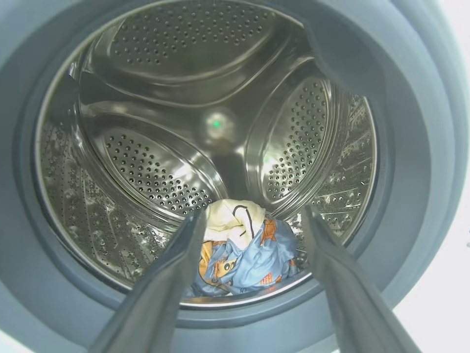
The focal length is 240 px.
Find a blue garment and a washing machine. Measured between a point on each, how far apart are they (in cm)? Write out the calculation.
Blue garment: at (237, 271), depth ≈ 30.4 cm
Washing machine: at (141, 108), depth ≈ 40.6 cm
Gap in the image plane ≈ 28.8 cm
Depth gap = 40.6 - 30.4 = 10.2 cm
Straight-line distance = sqrt(gap in the image plane^2 + depth gap^2) = sqrt(28.8^2 + 10.2^2) = 30.6 cm
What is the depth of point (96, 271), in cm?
23.1
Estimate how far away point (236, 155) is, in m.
0.477
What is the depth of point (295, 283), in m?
0.286
